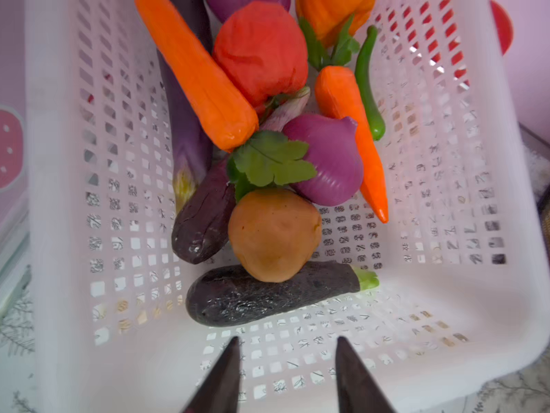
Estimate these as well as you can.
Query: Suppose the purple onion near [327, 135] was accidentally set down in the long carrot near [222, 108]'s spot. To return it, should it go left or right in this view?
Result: right
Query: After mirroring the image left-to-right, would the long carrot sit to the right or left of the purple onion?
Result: right
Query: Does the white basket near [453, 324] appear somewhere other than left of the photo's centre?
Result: yes
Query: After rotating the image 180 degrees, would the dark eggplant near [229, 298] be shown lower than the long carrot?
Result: no
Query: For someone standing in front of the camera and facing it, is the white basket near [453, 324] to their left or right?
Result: left
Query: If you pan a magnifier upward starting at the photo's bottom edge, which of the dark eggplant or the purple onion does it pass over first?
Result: the dark eggplant
